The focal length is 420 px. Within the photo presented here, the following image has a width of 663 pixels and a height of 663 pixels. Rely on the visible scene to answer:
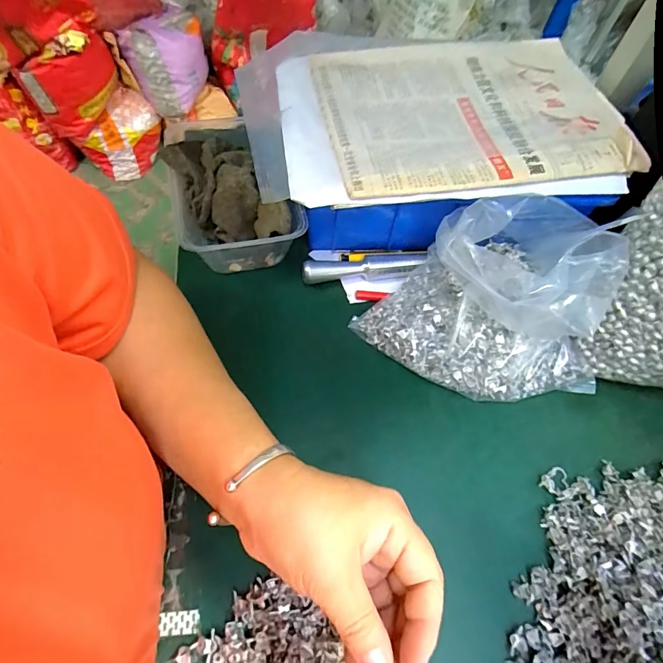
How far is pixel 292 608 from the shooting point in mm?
268

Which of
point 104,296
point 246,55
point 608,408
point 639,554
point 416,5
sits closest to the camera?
point 104,296

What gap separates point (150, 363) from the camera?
24.3 cm

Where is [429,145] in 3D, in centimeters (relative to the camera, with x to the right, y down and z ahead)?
(8.3, -15.9, 35.9)

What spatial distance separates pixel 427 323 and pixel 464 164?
13.7 centimetres

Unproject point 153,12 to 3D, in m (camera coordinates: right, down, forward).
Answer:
(-0.655, -1.175, 1.549)

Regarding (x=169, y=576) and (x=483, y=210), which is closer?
(x=169, y=576)

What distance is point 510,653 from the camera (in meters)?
0.28

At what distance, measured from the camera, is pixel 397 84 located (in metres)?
0.40

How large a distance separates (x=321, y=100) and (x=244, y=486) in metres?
0.33

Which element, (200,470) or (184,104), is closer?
(200,470)

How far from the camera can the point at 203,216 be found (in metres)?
0.38

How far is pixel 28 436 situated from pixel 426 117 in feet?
1.24

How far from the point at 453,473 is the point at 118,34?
64.76 inches

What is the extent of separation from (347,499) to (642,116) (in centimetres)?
44.1

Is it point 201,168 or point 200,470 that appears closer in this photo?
point 200,470

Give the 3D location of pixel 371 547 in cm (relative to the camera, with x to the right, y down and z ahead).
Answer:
(2.0, 10.6, 20.6)

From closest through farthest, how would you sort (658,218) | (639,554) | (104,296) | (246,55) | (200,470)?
1. (104,296)
2. (200,470)
3. (639,554)
4. (658,218)
5. (246,55)

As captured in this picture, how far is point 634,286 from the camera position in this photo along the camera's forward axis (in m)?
0.32

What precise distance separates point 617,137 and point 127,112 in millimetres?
1546

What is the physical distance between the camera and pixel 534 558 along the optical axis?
12.00 inches

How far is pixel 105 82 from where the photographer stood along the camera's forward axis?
1356 mm

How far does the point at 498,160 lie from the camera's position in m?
0.36
